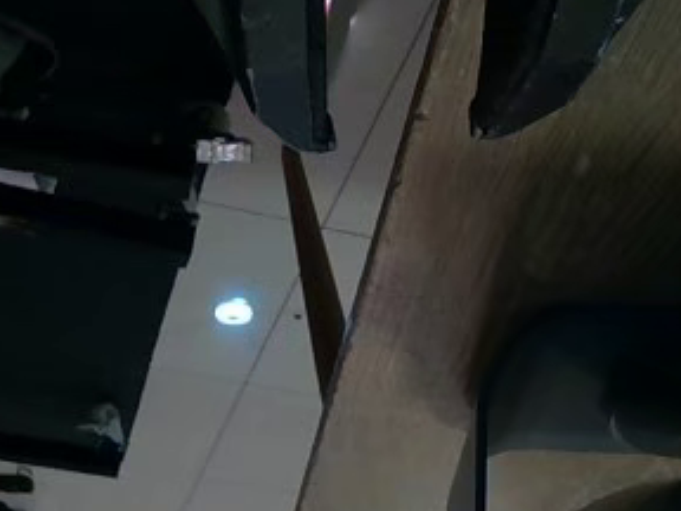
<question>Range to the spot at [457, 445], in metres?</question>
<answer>Approximately 0.277 metres.</answer>
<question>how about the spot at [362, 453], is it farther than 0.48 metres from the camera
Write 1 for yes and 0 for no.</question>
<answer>0</answer>
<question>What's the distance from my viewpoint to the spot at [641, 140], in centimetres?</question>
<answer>Approximately 15.9 centimetres.</answer>
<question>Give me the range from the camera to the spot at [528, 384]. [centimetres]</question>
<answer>Approximately 22.7 centimetres.</answer>
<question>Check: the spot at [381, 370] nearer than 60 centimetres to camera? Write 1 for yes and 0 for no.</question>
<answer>1</answer>
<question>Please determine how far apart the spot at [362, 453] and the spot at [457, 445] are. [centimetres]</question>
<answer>Approximately 3.0 centimetres.</answer>
